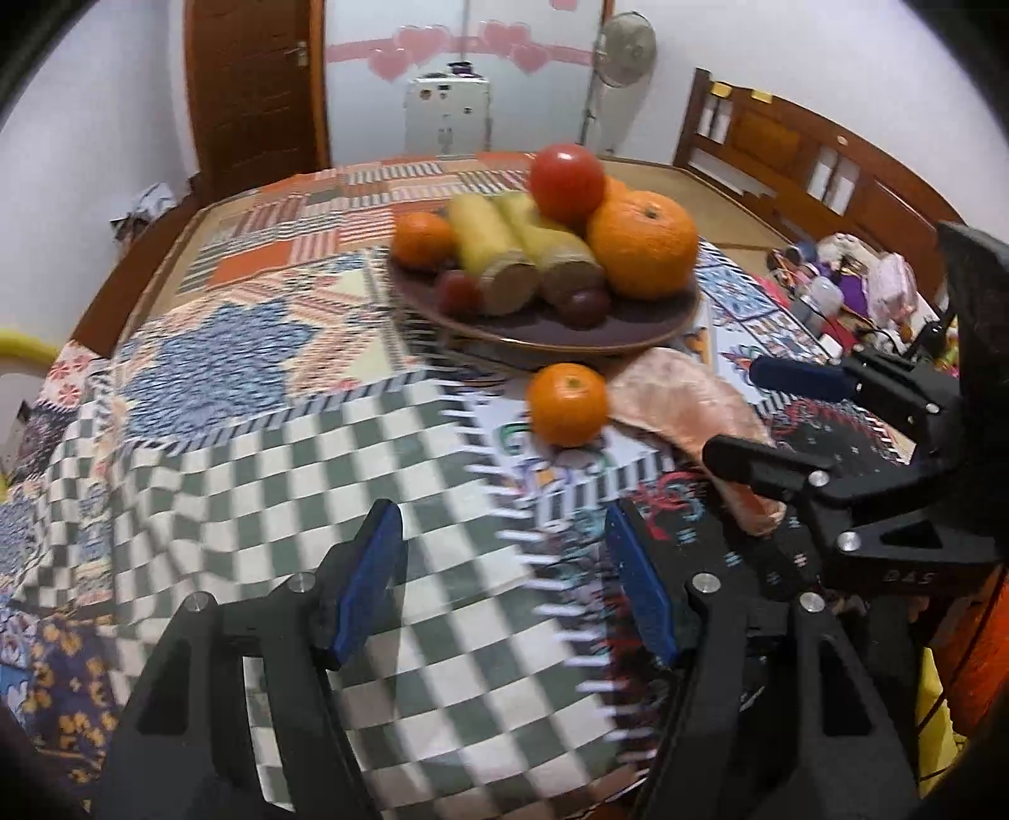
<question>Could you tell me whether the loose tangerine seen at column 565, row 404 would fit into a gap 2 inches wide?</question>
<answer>yes</answer>
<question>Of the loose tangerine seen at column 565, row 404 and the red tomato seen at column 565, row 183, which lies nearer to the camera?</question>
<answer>the loose tangerine</answer>
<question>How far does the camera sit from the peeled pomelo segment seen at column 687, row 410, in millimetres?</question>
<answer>approx. 152 millimetres</answer>
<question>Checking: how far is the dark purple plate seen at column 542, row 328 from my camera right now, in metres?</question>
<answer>approx. 0.192 metres</answer>
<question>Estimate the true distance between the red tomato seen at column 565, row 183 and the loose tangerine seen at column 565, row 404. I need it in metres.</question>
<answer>approx. 0.129 metres</answer>
